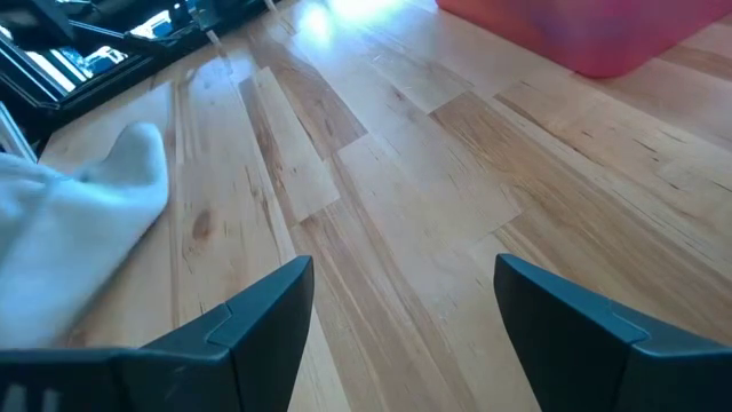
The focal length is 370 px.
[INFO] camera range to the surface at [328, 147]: 0.305 meters
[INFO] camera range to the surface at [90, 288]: 0.277 meters
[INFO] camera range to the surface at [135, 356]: 0.038 meters
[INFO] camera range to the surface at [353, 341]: 0.189 meters
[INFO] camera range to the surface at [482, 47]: 0.319 meters
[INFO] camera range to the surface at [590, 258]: 0.174 meters
